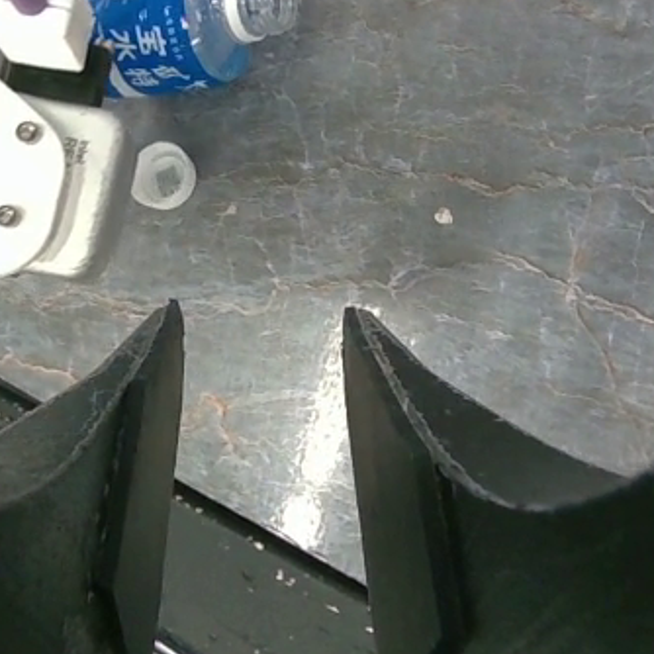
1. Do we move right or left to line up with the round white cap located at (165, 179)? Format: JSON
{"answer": "left"}
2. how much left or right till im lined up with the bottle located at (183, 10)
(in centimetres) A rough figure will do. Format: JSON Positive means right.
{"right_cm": -3}
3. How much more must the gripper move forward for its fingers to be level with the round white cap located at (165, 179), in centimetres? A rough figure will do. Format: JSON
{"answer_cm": 17}
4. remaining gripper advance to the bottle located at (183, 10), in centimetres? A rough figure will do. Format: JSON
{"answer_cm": 18}
